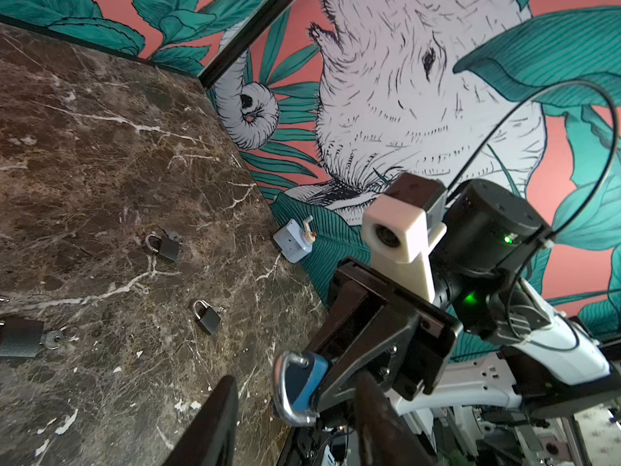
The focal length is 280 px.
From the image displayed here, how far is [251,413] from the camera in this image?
1.420 feet

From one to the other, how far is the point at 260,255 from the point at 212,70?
507mm

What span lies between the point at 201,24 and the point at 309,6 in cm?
25.7

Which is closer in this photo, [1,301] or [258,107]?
[1,301]

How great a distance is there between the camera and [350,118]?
70.0 centimetres

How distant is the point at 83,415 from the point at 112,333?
0.251 ft

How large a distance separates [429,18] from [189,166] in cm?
57.9

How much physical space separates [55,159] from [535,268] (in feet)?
2.987

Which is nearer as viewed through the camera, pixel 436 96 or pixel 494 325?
pixel 494 325

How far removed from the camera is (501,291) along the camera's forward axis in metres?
0.262

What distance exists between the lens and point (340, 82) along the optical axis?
68.5 centimetres

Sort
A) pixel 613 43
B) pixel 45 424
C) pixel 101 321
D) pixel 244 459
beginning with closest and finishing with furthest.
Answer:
pixel 45 424 < pixel 101 321 < pixel 244 459 < pixel 613 43

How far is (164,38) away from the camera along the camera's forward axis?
0.586 m

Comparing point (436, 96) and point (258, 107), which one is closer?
point (436, 96)

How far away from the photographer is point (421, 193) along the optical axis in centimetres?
17.3

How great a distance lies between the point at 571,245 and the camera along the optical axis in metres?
0.636

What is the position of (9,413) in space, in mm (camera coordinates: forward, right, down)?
(224, -257, 144)

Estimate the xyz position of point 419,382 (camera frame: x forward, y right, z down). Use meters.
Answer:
(0.213, 0.079, 0.102)

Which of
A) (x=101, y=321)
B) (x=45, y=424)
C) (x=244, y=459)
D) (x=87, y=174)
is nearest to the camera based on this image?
(x=45, y=424)

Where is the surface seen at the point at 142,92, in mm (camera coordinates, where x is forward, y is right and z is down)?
(517, -327, -256)

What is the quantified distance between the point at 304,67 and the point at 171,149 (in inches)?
15.40

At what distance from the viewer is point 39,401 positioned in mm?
242

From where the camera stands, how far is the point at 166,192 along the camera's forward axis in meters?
0.468
